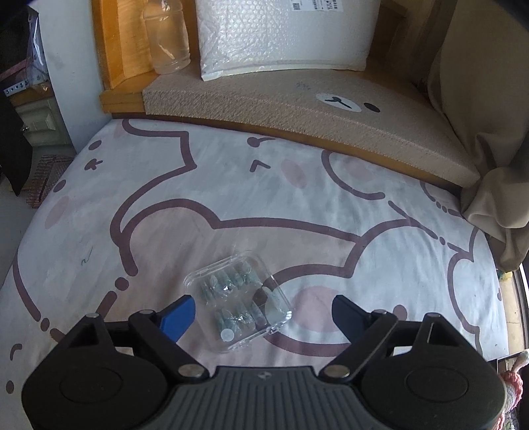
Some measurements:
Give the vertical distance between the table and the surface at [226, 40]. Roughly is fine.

121 mm

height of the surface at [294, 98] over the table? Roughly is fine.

64 mm

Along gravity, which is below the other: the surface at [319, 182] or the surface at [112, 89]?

the surface at [319, 182]

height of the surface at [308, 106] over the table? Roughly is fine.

63 mm

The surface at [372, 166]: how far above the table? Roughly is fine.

0 mm

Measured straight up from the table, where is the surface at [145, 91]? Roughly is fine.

60 mm

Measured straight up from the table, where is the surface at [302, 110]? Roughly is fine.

59 mm

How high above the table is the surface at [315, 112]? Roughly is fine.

60 mm

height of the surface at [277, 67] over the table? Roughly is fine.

73 mm

